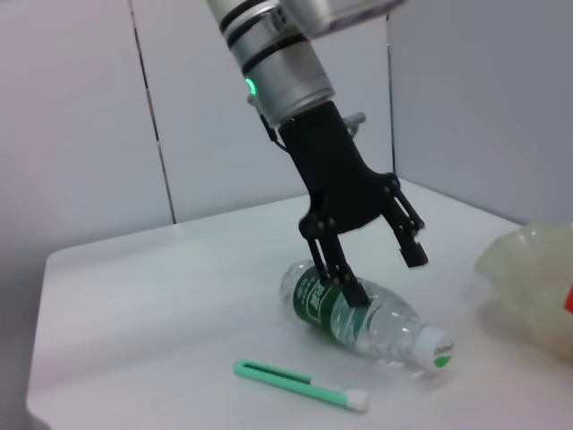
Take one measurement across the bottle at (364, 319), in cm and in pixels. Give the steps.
Real size ≈ 6.2 cm
Edges: (349, 350), (382, 286)
Size in the image = √((382 − 349)² + (350 − 286)²) = 72 px
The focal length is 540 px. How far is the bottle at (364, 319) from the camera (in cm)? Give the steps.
Depth = focal length × real size / size in the image = 540 × 6.2 / 72 = 46.5 cm
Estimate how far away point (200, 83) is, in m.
0.84
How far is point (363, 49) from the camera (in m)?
0.90
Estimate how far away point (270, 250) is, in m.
0.73
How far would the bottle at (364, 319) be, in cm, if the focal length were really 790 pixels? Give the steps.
Depth = focal length × real size / size in the image = 790 × 6.2 / 72 = 68.0 cm
